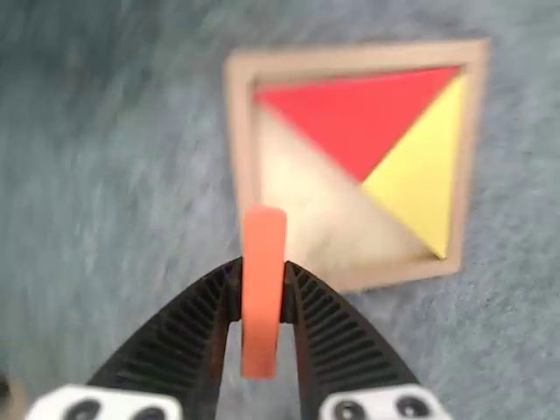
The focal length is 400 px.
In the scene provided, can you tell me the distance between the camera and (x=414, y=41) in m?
0.191

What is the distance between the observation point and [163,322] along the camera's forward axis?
0.317ft

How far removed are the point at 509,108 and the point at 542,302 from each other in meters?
0.135

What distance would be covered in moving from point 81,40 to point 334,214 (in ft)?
0.465

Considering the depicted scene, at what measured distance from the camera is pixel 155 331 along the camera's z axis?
94 mm

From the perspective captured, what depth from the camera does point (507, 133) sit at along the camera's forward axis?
0.216 meters

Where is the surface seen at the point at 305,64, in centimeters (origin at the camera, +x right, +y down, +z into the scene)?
(1.4, -6.3, 17.9)

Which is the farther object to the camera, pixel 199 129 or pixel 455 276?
pixel 455 276

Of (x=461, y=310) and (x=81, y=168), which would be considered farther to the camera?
(x=461, y=310)

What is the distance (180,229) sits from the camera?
7.93 inches

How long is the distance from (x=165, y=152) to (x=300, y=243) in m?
0.083

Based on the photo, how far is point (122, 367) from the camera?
0.082 m

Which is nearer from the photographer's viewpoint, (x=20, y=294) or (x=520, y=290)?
(x=20, y=294)

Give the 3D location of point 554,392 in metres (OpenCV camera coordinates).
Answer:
(0.207, 0.139, 0.292)

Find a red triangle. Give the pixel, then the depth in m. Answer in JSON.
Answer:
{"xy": [359, 122], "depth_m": 0.190}

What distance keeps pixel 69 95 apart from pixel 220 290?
0.121 m

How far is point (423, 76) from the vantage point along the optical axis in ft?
0.618

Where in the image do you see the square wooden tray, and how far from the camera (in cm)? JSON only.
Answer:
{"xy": [238, 131], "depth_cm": 18.7}

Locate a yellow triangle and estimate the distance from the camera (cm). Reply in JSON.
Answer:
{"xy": [420, 184], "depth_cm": 20.5}

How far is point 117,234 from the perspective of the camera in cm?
19.7
